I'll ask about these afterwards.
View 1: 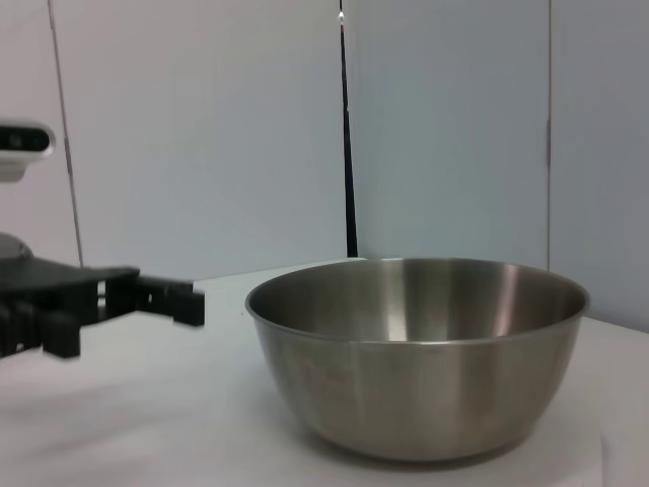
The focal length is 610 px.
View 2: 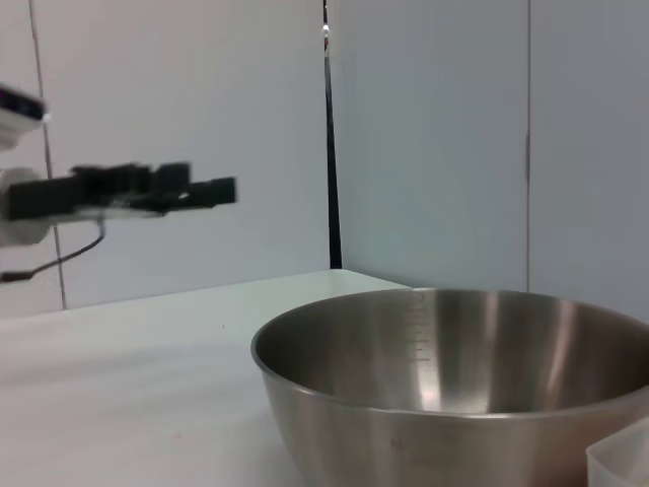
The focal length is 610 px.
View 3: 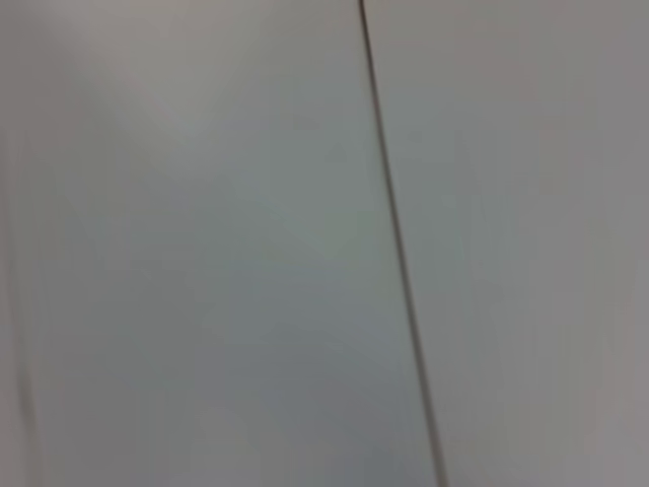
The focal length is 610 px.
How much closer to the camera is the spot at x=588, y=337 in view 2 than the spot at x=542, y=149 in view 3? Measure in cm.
8.3 cm.
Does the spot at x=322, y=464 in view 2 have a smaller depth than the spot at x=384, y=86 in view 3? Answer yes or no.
Yes.
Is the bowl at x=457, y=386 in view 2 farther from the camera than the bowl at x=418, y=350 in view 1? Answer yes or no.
Yes.
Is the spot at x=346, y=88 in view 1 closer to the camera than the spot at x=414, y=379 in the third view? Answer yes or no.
No.
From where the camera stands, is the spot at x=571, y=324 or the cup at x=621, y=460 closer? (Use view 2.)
The cup at x=621, y=460.
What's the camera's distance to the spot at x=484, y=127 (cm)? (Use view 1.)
73.6 cm.
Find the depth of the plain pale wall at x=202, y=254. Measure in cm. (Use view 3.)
55.8 cm.
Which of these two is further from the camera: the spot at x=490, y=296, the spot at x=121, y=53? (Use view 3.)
The spot at x=121, y=53.
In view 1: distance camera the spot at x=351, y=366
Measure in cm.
33.9 cm.
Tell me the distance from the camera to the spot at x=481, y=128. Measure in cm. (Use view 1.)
74.1 cm.
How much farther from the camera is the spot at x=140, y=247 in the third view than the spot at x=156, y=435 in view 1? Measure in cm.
13.3 cm.
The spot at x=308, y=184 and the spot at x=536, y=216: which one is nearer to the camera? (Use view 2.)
The spot at x=536, y=216.
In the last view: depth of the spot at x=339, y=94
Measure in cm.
51.5 cm.
